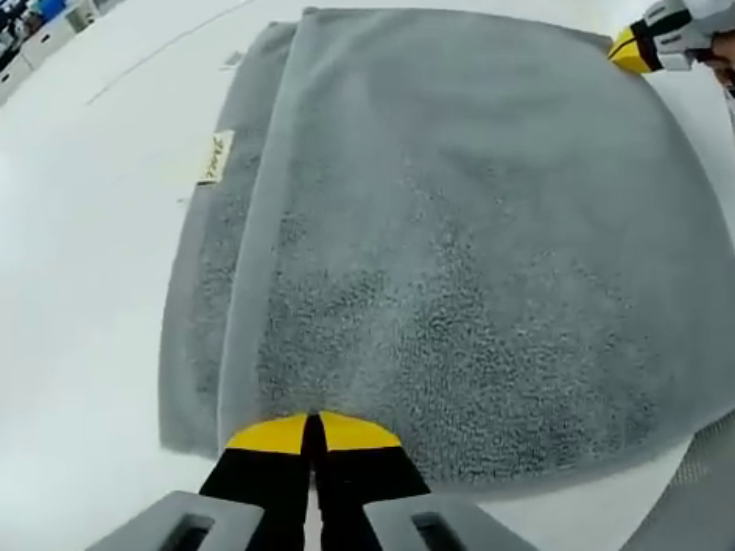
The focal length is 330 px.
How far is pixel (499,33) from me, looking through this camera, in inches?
roughly 7.5 inches

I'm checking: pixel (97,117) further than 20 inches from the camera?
no

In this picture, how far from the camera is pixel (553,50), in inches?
roughly 7.2 inches

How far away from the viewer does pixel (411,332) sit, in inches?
roughly 4.9 inches

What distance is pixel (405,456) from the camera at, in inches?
roughly 3.1 inches

